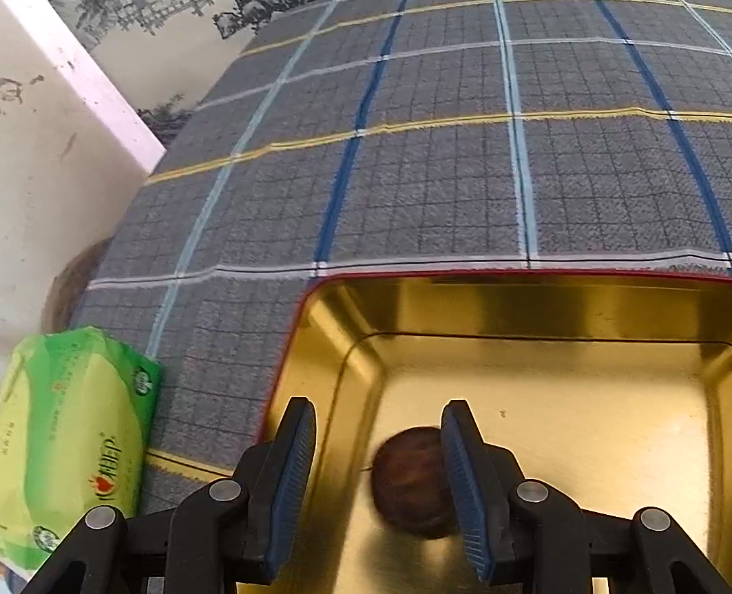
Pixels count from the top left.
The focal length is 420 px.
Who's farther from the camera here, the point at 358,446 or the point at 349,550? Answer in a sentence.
The point at 358,446 is deeper.
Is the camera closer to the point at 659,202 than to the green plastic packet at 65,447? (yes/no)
no
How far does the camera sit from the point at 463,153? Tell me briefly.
Roughly 22.7 centimeters from the viewpoint.
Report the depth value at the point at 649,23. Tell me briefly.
Estimated at 25.3 centimeters.
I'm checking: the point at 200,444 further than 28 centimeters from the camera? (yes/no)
no
